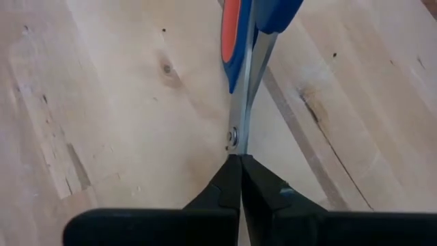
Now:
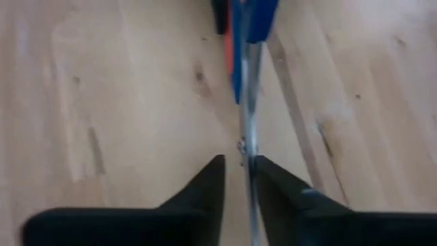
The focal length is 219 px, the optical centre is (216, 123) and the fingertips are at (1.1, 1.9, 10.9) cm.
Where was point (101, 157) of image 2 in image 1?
[84, 169]
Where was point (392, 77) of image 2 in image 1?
[367, 28]
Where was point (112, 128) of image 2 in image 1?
[89, 139]
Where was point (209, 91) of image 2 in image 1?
[180, 81]
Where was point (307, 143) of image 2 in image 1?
[290, 113]
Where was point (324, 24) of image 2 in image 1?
out of view
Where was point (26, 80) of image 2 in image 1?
out of view
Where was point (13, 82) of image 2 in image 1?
out of view
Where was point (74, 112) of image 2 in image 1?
[47, 131]
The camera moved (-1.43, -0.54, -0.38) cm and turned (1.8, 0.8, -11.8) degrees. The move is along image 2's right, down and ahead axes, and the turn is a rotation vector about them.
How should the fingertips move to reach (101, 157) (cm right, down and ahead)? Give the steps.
Match in image 1: (84, 169)
Lens distortion: small
Without the rotation = (84, 169) rotated by (-1.8, -0.8, 11.8) degrees = (72, 148)
Disparity in x = 72 - 101 = -29 px
Pixels from centre = 72 - 216 = -144 px
Depth = (focal length * move right - pixels from centre * move ahead) / disparity = (219 * (-1.43) - (-144) * (-0.38)) / (-29) = (-313.17 - 54.72) / (-29) = -367.89 / (-29) = 12.7 cm
Right of the camera = (x - centre x) * depth / focal length = (101 - 216) * 12.7 / 219 = -6.7 cm
Down from the camera = (y - centre y) * depth / focal length = (157 - 123) * 12.7 / 219 = 2.0 cm
Offset = (right, down, depth) - fingertips = (-6.7, 2.0, 12.7) - (1.1, 1.9, 10.9) = (-7.8, 0.1, 1.8) cm
Would the fingertips close on that exact spot? no
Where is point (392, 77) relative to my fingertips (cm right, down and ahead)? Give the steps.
Match in image 1: (367, 28)
Lens distortion: small
Without the rotation = (367, 28) rotated by (-1.8, -0.8, 11.8) degrees = (376, 69)
Disparity in x = 376 - 392 = -16 px
Pixels from centre = 376 - 216 = 160 px
Depth = (focal length * move right - pixels from centre * move ahead) / disparity = (219 * (-1.43) - 160 * (-0.38)) / (-16) = (-313.17 - (-60.8)) / (-16) = -252.37 / (-16) = 15.8 cm
Right of the camera: about 12.9 cm
Down from the camera: about -3.4 cm
Offset = (right, down, depth) - fingertips = (12.9, -3.4, 15.8) - (1.1, 1.9, 10.9) = (11.8, -5.3, 4.9) cm
Would the fingertips close on that exact spot? no
